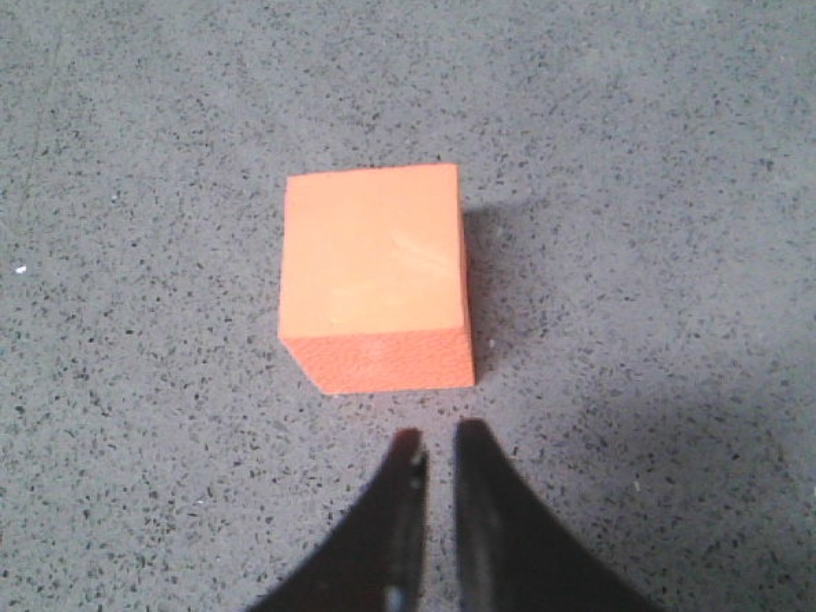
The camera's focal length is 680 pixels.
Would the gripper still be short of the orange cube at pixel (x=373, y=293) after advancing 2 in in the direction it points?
Yes.
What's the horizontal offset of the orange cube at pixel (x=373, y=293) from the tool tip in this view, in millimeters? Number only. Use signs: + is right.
-24
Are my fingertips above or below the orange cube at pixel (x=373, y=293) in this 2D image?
Below.
